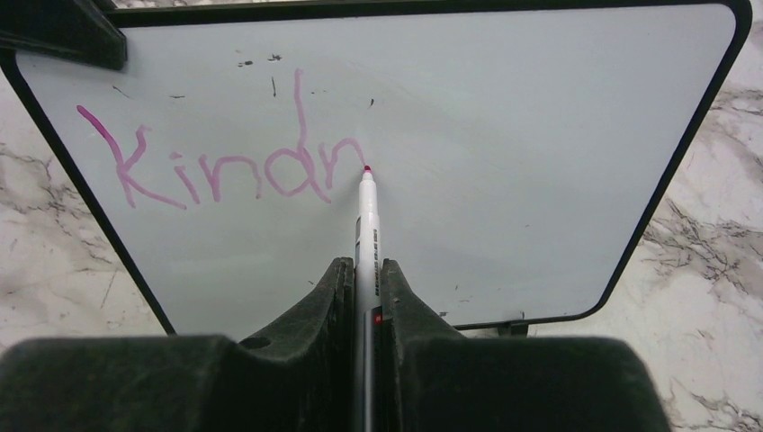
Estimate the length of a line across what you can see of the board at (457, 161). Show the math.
True size ≈ 30.1 cm
Edges: (74, 179), (683, 152)
Size in the image = sqrt((683 - 74)^2 + (179 - 152)^2) = 610 px
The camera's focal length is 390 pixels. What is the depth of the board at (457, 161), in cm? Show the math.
Depth = focal length * true size / size in the image = 390 * 30.1 / 610 = 19.2 cm
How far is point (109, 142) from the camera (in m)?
0.17
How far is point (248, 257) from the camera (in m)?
0.22
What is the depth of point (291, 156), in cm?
18.4
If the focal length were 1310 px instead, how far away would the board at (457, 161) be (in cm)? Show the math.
Depth = focal length * true size / size in the image = 1310 * 30.1 / 610 = 64.6 cm
